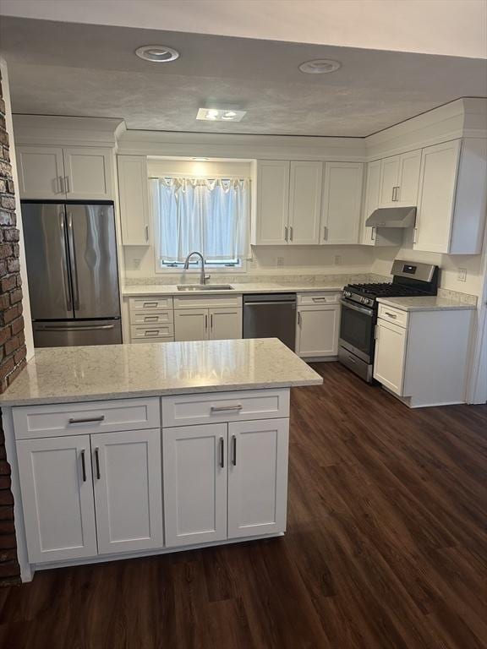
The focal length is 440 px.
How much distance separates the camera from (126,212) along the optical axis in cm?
464

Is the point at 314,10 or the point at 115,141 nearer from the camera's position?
the point at 314,10

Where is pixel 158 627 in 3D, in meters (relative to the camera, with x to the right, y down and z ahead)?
(-0.34, 1.22, 1.76)

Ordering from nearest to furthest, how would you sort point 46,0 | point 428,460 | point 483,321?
point 46,0
point 428,460
point 483,321

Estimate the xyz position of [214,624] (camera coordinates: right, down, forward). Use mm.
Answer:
(-119, 1222, 1774)

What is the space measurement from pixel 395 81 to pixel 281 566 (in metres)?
2.45

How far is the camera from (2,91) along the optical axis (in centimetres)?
191

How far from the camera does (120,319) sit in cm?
441

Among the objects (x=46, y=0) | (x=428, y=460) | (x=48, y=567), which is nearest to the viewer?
(x=46, y=0)

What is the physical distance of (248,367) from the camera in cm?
219

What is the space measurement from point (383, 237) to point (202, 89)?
263 centimetres

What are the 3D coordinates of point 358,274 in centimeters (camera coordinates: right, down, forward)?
(147, -65, 560)

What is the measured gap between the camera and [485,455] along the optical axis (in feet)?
10.3

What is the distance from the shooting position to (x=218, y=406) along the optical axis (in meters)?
1.98

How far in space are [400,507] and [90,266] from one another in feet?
10.9

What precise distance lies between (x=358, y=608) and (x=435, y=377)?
99.1 inches

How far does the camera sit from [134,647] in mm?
1670

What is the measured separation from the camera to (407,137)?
13.9ft

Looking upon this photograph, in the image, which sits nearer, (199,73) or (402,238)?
(199,73)

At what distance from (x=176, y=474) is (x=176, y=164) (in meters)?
3.95

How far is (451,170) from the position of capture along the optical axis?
3.65 m

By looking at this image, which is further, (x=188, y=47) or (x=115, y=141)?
(x=115, y=141)

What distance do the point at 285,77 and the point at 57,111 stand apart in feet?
8.17
